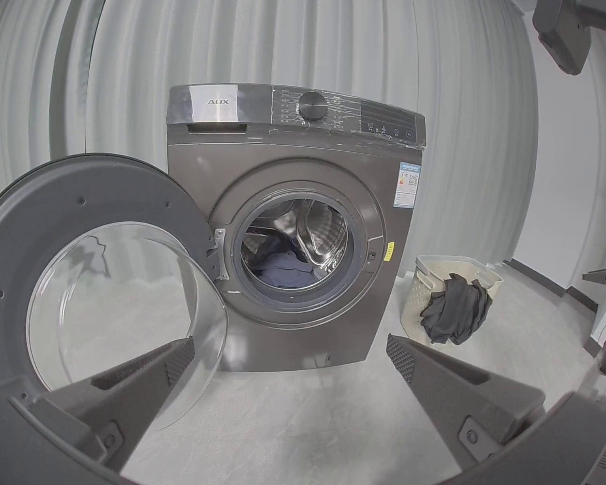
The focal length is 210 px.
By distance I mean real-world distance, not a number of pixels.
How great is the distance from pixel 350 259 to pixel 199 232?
372 mm

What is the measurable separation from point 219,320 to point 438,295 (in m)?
0.73

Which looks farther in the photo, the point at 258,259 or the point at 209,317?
the point at 258,259

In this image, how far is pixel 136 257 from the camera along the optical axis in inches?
8.91

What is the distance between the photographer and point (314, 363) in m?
0.66

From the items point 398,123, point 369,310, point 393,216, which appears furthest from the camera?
point 369,310

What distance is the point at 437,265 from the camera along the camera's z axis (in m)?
0.90

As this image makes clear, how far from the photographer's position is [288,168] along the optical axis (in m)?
0.42

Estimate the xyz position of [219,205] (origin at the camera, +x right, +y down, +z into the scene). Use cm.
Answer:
(-18.0, -8.0, 41.7)

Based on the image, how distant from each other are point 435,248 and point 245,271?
1.46 meters

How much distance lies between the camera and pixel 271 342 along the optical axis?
584 millimetres

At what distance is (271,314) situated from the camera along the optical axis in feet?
1.80

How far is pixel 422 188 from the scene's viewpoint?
1.13 metres

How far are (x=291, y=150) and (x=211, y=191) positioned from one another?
18.6cm

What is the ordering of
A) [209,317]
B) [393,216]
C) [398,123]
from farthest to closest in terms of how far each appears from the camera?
[393,216]
[398,123]
[209,317]

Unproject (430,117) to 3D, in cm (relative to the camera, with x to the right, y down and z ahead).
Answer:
(75.5, -71.7, 97.8)

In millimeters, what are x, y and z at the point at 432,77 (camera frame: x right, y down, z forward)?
(776, -943, 876)

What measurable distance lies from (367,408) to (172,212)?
0.77 meters

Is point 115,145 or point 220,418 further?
point 115,145

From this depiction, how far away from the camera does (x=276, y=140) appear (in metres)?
0.38

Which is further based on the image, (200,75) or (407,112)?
(200,75)

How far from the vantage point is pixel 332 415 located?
0.53 metres

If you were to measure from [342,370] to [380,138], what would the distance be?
29.97 inches
